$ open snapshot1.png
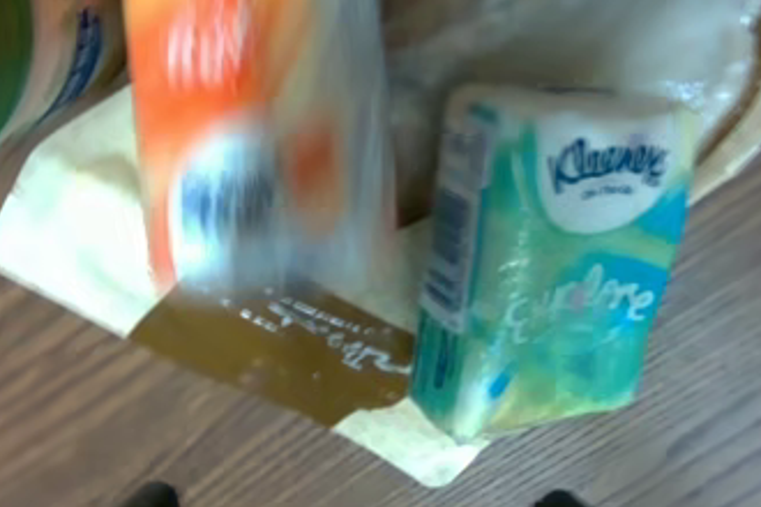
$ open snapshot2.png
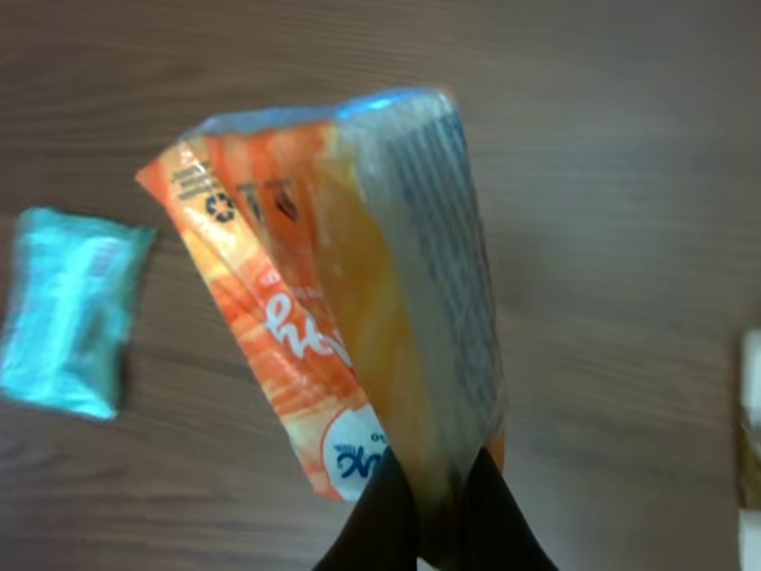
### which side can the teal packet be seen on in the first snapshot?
Right

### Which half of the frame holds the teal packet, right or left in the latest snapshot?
Left

